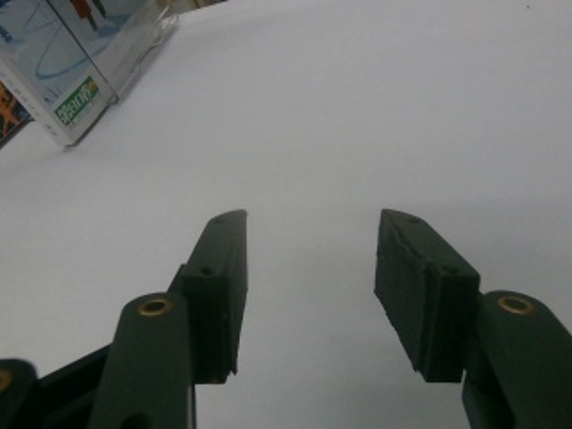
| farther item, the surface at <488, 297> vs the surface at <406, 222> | surface at <406, 222> |
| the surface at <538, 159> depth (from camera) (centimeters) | 16.4 |
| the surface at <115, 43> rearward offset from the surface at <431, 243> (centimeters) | 24.7 |
